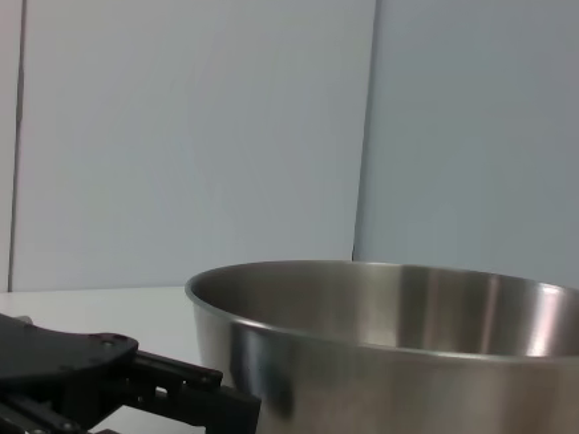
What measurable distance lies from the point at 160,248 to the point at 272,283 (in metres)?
0.44

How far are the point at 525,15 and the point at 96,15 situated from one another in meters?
0.42

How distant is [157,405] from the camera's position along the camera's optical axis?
303mm

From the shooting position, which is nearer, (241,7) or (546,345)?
(546,345)

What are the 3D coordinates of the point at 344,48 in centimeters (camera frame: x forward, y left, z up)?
(94.4, -6.5, 19.9)

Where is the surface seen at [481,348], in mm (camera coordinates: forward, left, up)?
(458, -110, -75)

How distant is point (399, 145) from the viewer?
37.29 inches

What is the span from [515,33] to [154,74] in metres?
0.37

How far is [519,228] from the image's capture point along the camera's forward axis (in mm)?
801

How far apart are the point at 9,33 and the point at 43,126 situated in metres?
0.09

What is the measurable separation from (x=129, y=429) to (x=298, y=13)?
1.918 ft

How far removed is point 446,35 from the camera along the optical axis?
0.87 meters

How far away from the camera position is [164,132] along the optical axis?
85.4 cm

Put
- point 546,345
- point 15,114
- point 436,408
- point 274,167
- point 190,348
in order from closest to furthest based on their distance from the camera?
1. point 436,408
2. point 546,345
3. point 190,348
4. point 15,114
5. point 274,167

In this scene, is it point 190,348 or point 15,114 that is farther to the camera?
point 15,114

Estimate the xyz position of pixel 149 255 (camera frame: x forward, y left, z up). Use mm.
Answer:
(871, 150, -41)

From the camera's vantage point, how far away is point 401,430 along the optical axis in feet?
0.95

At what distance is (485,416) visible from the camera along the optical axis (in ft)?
0.93

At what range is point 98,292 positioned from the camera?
82.9 centimetres

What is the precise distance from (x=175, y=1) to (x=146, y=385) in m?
0.61

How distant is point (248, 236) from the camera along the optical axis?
36.45 inches

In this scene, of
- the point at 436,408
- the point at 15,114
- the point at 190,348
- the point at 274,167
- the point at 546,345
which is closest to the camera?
the point at 436,408

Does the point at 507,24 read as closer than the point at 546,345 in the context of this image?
No
